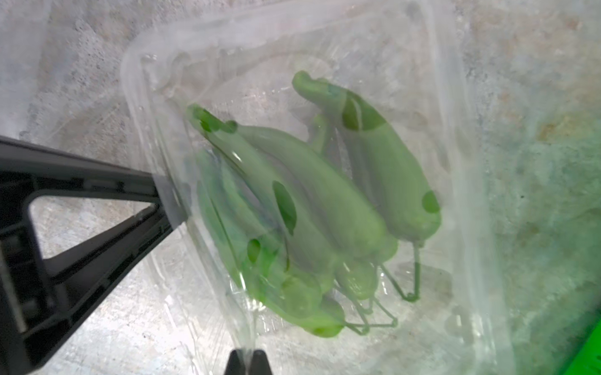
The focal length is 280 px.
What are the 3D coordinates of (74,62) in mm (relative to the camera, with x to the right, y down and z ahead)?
(-135, -70, 155)

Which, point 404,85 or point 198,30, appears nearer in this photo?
point 198,30

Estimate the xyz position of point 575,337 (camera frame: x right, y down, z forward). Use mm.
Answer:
(182, 95, 216)

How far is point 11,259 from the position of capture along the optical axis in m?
0.067

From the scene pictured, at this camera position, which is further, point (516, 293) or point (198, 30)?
point (516, 293)

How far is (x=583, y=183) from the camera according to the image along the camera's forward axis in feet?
0.715

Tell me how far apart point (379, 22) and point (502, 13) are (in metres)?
0.079

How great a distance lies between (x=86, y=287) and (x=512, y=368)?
26.0cm

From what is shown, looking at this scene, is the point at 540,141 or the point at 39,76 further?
the point at 540,141

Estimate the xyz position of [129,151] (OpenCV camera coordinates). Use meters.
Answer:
(-0.105, -0.021, 0.161)

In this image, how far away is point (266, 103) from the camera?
17.7 centimetres

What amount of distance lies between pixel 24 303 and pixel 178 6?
0.164 m

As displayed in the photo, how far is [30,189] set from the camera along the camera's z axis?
6.7cm

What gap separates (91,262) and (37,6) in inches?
6.13

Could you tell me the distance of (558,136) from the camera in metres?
0.214

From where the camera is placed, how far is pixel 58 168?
7.5cm

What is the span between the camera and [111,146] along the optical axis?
6.27 inches

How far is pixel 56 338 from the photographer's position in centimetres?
8.0

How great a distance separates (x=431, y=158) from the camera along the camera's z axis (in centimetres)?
19.8

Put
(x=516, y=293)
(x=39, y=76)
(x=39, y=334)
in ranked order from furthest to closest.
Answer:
(x=516, y=293)
(x=39, y=76)
(x=39, y=334)

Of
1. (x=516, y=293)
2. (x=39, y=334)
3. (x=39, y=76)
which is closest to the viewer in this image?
(x=39, y=334)

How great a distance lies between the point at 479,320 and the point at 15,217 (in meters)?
0.250
